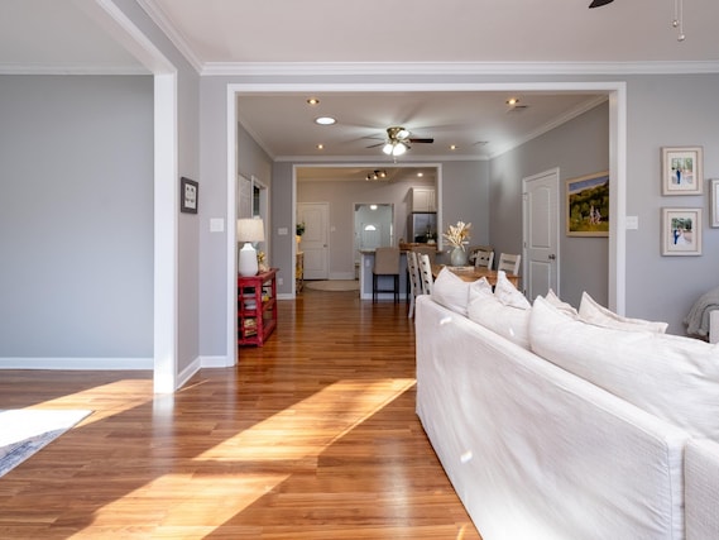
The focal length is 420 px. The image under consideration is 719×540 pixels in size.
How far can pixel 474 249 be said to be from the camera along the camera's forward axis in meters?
7.30

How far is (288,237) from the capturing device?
759 centimetres

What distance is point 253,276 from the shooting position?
4146mm

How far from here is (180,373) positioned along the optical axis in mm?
3130

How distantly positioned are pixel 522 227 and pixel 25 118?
5.80m

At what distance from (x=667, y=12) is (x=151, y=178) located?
3.94 meters

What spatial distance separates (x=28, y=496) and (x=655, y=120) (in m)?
4.79

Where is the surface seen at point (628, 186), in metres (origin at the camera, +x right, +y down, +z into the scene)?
(2.31, -0.71, 3.49)

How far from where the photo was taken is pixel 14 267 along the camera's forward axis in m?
3.50

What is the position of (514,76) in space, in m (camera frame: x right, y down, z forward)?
(1.33, -1.65, 3.52)

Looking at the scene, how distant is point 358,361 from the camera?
145 inches

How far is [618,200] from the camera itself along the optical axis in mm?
3494

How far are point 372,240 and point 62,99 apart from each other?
8.67 meters

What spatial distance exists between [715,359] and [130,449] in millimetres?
2413

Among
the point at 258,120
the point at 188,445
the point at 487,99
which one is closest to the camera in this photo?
the point at 188,445

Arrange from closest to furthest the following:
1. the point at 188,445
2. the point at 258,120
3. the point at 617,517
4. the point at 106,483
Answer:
the point at 617,517 < the point at 106,483 < the point at 188,445 < the point at 258,120

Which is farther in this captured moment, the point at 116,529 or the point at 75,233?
the point at 75,233

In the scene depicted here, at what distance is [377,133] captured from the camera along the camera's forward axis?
5854 millimetres

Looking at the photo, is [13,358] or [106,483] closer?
[106,483]

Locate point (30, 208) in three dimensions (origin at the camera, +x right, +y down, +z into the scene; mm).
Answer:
(-2665, -504, 3489)

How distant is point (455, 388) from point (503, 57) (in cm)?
292

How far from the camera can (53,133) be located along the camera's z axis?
3.46 m

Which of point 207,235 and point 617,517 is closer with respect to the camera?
point 617,517
